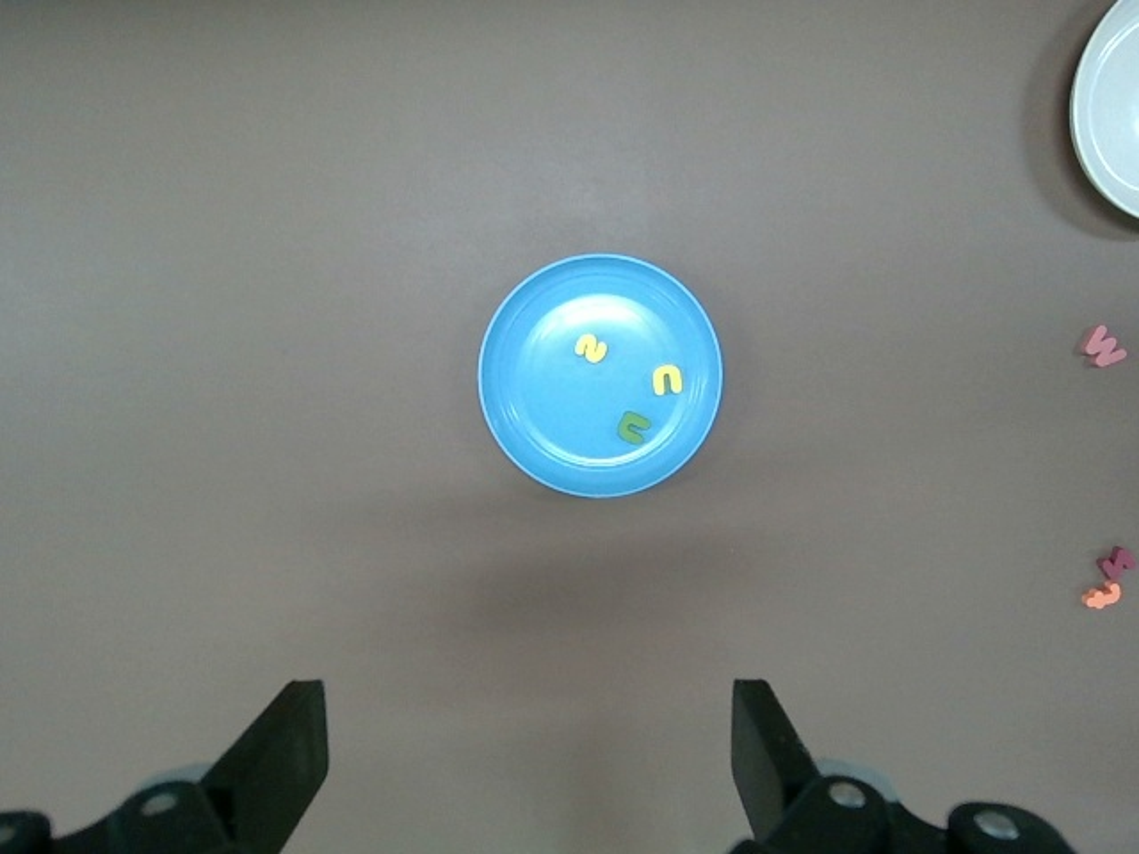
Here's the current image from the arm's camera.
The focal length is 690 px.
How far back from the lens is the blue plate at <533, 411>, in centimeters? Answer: 57.8
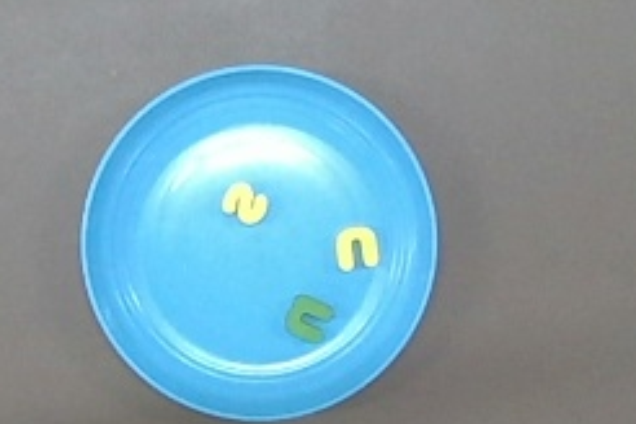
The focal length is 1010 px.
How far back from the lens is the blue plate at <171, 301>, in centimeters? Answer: 57.7
